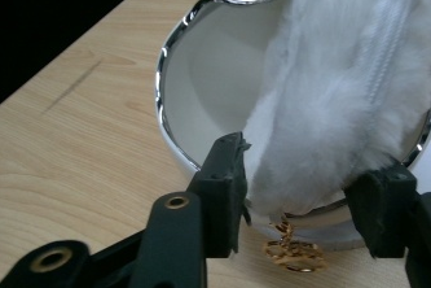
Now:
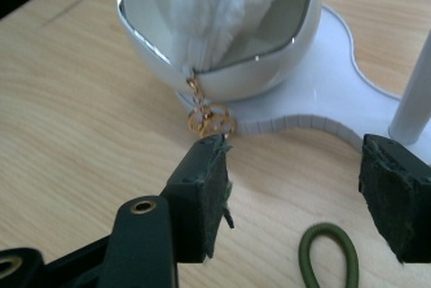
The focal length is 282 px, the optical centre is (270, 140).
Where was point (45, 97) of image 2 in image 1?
[57, 209]
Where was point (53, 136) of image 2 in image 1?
hidden
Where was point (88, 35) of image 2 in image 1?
[101, 117]
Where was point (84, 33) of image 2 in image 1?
[96, 114]
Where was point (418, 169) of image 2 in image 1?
on the gripper
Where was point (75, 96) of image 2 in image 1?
[94, 205]
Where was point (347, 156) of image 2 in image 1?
out of view
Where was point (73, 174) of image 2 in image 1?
out of view
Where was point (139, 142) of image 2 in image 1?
hidden
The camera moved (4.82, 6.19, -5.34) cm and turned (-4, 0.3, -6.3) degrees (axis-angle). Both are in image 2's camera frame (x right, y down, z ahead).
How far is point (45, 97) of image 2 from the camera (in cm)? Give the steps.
Match in image 1: (57, 209)
Lens distortion: small
With the camera's turn undone = (57, 209) rotated by (4, -0.3, 6.3) degrees = (52, 165)
Shift in y = 165 - 97 = 68 px
Pixels from centre = 165 - 140 = 25 px
Depth = (focal length * move down - pixels from centre * move ahead) / shift = (282 * 6.19 - 25 * (-5.34)) / 68 = (1745.58 - (-133.5)) / 68 = 1879.08 / 68 = 27.6 cm
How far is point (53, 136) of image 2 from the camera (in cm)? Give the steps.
Match in image 1: hidden, so can't triangulate
Estimated depth ~ 24.6 cm
